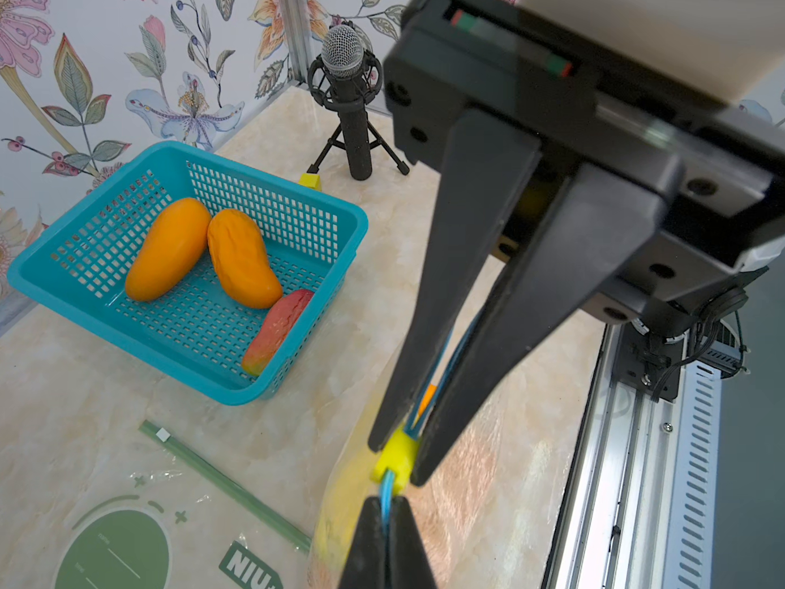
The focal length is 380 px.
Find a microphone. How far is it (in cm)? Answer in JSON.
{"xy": [346, 63], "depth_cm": 46.2}
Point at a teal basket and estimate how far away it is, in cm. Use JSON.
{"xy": [191, 332], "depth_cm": 49.2}
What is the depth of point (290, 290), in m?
0.529
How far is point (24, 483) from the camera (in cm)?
40.5
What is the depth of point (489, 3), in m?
0.088
